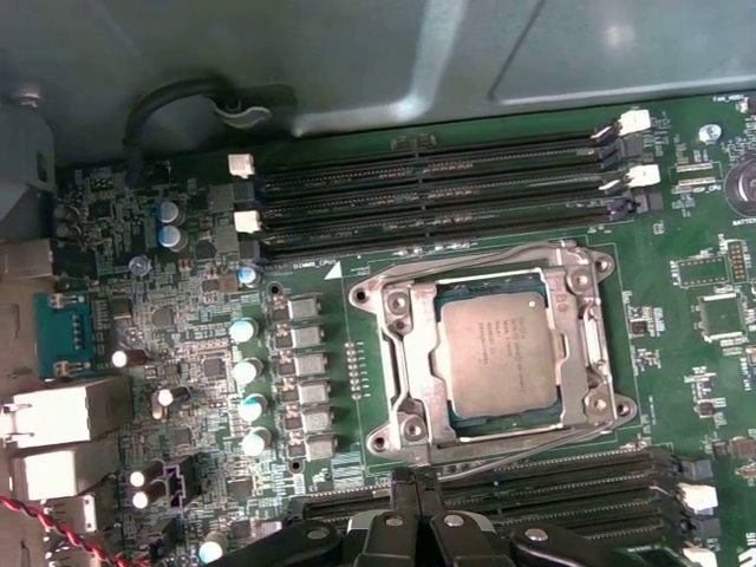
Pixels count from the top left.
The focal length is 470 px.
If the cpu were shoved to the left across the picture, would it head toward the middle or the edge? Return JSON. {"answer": "the middle"}
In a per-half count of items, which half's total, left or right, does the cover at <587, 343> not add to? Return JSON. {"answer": "left"}
